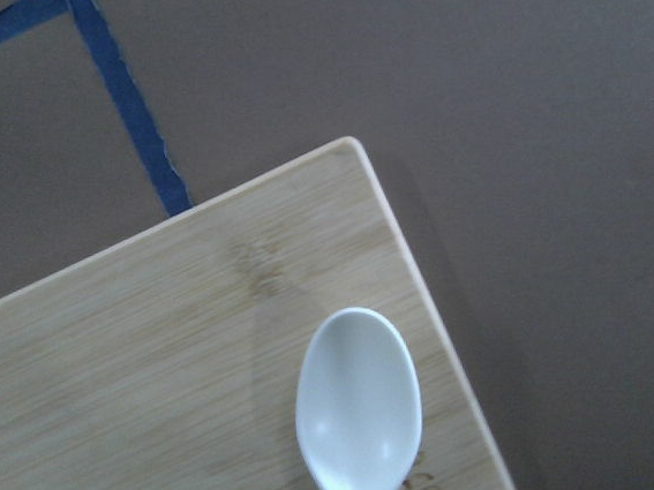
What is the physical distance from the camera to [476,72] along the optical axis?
0.181 metres

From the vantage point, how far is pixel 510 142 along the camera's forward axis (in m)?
0.182

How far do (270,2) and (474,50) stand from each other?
0.070 meters

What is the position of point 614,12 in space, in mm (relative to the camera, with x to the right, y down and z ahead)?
(97, -78, 183)

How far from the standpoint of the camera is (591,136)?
0.601 feet

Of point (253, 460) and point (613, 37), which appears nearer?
point (253, 460)

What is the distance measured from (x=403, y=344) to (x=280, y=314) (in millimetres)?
38

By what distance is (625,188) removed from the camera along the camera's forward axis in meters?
0.184

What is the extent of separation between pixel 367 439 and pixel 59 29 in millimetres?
161

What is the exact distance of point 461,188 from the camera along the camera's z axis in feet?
0.594

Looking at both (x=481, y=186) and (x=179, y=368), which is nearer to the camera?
(x=179, y=368)

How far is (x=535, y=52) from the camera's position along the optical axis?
18.2 centimetres

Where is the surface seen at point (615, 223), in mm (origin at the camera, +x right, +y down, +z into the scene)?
(98, -7, 184)

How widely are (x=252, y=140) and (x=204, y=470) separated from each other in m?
0.106

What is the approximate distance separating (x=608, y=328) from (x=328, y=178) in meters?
0.109

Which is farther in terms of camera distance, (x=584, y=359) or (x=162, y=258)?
(x=584, y=359)

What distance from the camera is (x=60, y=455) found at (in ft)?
0.525

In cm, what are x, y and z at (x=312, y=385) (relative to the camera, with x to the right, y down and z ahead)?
(-0.4, 4.0, 15.1)

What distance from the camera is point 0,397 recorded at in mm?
159

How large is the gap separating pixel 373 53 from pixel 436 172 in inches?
1.76

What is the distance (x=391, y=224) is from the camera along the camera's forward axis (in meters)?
0.164
